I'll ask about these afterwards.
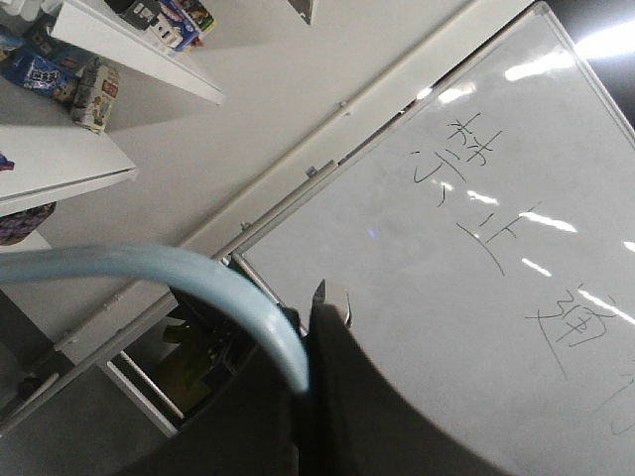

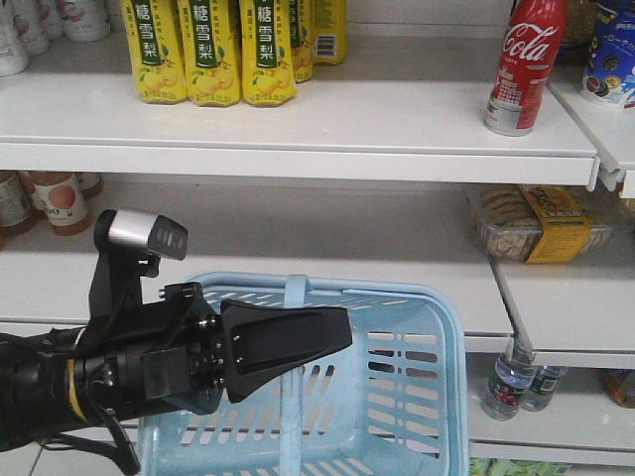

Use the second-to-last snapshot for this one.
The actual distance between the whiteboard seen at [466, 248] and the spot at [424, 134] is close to twenty-six centimetres.
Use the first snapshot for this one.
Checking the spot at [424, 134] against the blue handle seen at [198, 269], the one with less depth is the blue handle seen at [198, 269].
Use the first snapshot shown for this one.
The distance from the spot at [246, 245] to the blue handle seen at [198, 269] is one hundred two centimetres.
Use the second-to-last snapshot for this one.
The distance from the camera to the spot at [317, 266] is one hundred nine centimetres.
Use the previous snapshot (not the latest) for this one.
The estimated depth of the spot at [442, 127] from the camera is one hundred four centimetres.
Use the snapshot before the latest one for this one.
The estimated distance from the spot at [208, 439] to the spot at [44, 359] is one hundred sixty centimetres.
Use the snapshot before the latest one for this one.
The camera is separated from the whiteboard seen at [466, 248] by one hundred seven centimetres.
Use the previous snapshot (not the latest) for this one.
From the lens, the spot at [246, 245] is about one hundred nine centimetres away.
